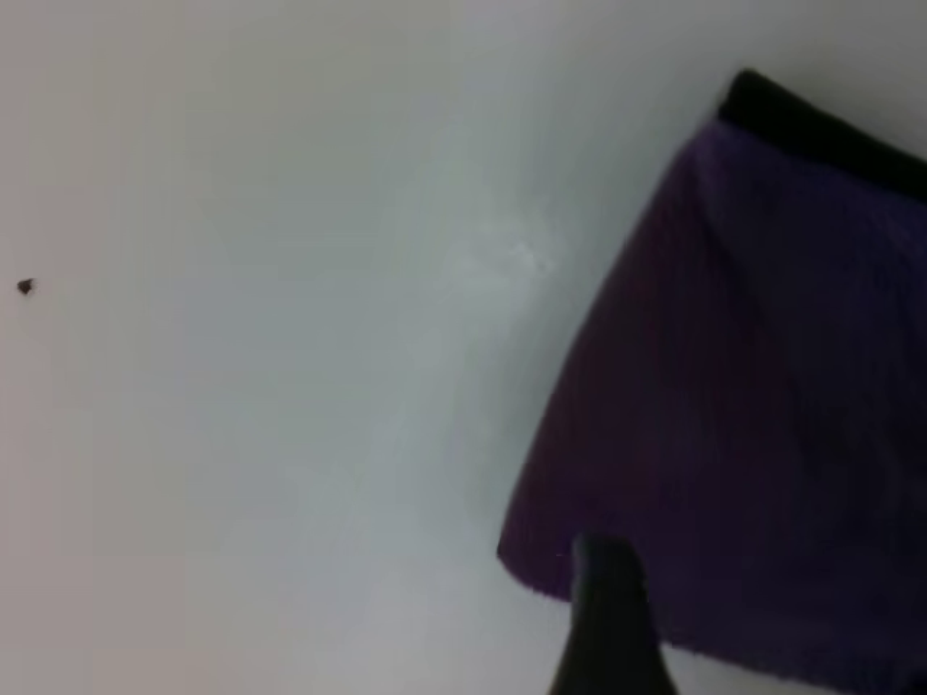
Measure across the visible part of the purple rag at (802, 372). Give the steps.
Real size ~ 11.5 cm
Opposite edges: (692, 651), (878, 181)
Size in the image = sqrt((878 - 692)**2 + (651 - 181)**2) = 505 px
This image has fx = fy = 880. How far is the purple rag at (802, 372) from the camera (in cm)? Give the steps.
Depth = focal length * real size / size in the image = 880 * 11.5 / 505 = 20.0 cm
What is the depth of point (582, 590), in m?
0.106
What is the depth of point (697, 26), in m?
0.210
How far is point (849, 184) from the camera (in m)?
0.193
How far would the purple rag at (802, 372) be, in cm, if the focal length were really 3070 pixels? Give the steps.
Depth = focal length * real size / size in the image = 3070 * 11.5 / 505 = 69.9 cm
